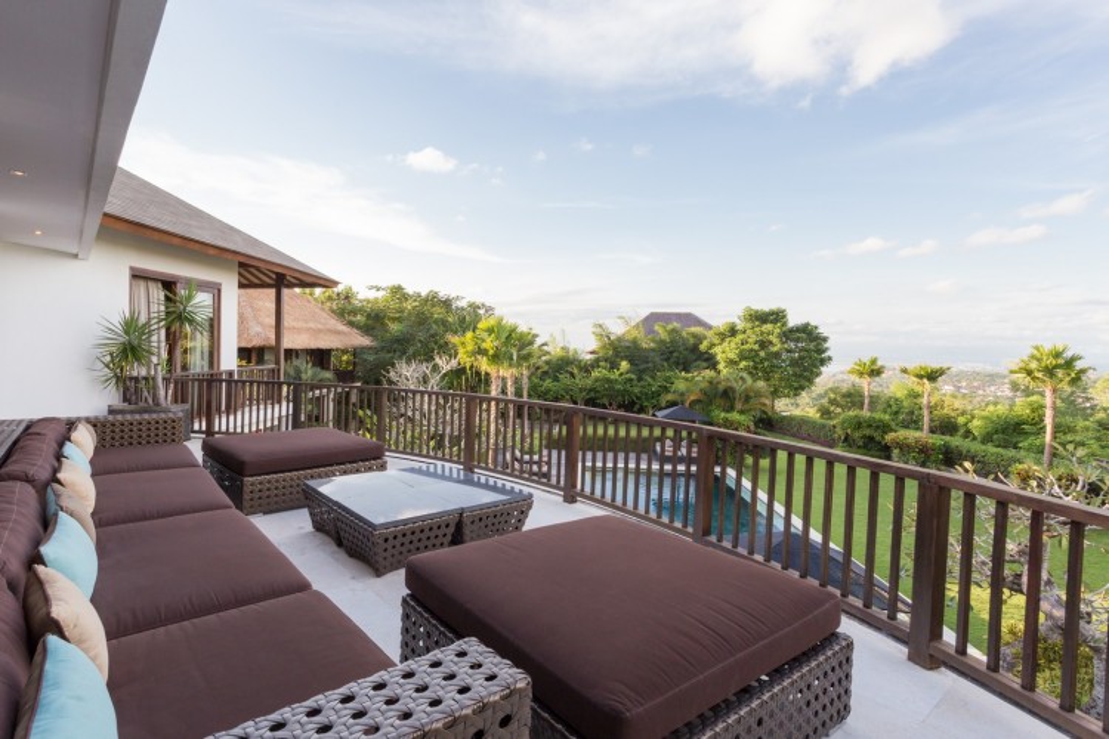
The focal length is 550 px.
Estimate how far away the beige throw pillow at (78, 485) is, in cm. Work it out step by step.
Edge pixels: (59, 464), (96, 500)
Actual span ≈ 22.8 cm
Span in pixels = √((96 - 59)² + (500 - 464)²) = 52 px
Depth = focal length × actual span / span in pixels = 550 × 22.8 / 52 = 241.2 cm
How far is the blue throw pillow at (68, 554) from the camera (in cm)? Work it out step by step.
Edge pixels: (41, 543), (95, 585)
Actual span ≈ 20.9 cm
Span in pixels = √((95 - 41)² + (585 - 543)²) = 68 px
Depth = focal length × actual span / span in pixels = 550 × 20.9 / 68 = 169.0 cm
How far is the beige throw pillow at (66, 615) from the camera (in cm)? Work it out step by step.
Edge pixels: (32, 566), (106, 681)
Actual span ≈ 31.0 cm
Span in pixels = √((106 - 32)² + (681 - 566)²) = 137 px
Depth = focal length × actual span / span in pixels = 550 × 31.0 / 137 = 124.5 cm
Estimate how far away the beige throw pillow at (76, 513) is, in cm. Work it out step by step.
Edge pixels: (49, 486), (96, 531)
Actual span ≈ 24.4 cm
Span in pixels = √((96 - 49)² + (531 - 486)²) = 65 px
Depth = focal length × actual span / span in pixels = 550 × 24.4 / 65 = 206.5 cm
